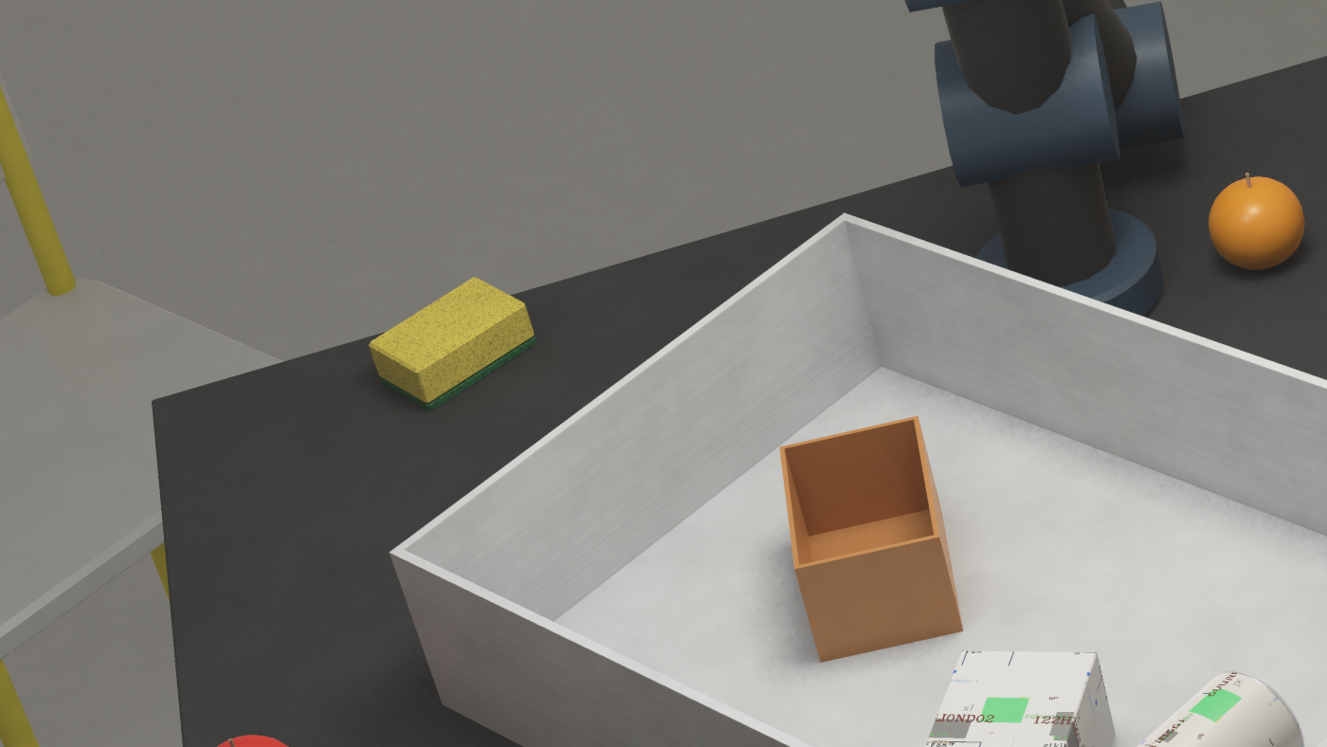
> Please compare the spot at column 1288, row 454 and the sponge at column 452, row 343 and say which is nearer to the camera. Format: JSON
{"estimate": "spot at column 1288, row 454"}
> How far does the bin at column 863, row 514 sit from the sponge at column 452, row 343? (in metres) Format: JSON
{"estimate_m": 0.37}
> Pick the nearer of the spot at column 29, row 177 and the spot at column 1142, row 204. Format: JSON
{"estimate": "spot at column 1142, row 204"}
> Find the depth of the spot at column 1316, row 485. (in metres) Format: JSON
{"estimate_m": 2.37}
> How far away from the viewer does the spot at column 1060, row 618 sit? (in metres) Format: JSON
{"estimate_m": 2.38}
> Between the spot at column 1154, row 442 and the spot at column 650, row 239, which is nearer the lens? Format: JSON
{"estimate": "spot at column 1154, row 442"}
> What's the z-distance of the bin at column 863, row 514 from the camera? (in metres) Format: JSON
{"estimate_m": 2.50}
